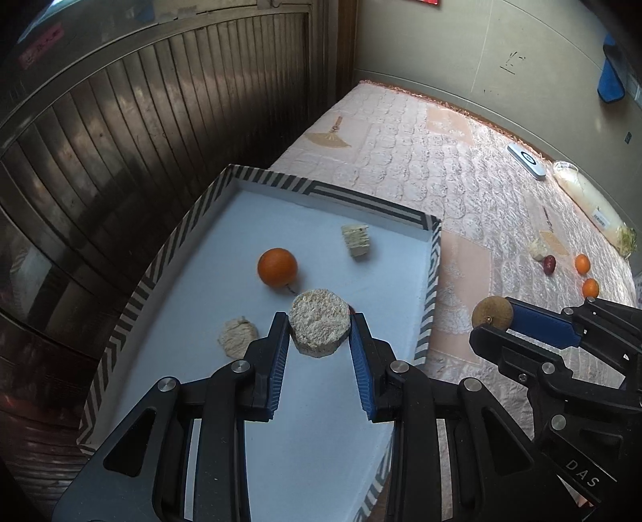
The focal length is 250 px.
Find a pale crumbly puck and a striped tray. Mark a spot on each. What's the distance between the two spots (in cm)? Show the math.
Pale crumbly puck: pixel (319, 316), depth ≈ 11.5 cm
Striped tray: pixel (204, 267), depth ≈ 21.8 cm
Gap across the image ≈ 11.1 cm
Depth gap = 21.8 − 11.5 = 10.3 cm
Straight-line distance = √(gap across the image² + depth gap²) = √(11.1² + 10.3²) = 15.1 cm
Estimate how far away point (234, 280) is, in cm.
21.2
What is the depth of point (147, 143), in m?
0.213
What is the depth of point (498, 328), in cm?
9.6
